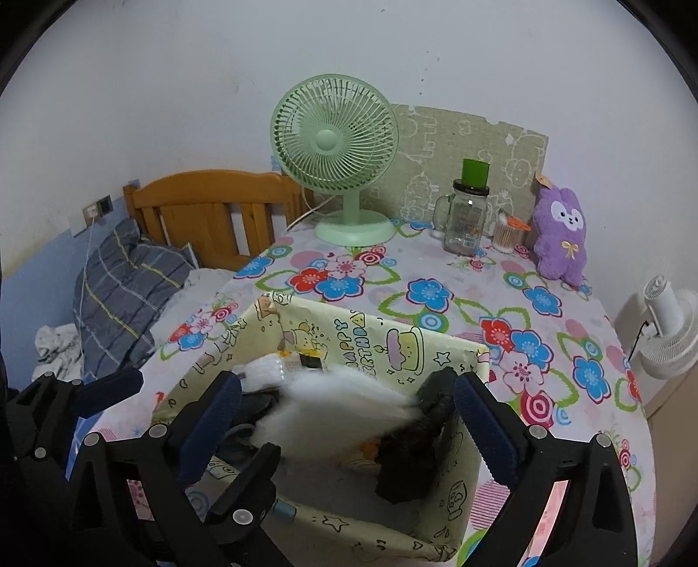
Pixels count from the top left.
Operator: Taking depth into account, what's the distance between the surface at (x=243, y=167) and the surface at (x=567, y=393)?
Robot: 87.7 cm.
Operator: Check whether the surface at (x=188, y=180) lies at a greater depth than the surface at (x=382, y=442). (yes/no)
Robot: Yes.
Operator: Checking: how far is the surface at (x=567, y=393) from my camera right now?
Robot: 23.3 cm.
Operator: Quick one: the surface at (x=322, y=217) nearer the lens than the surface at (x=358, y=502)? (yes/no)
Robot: No.
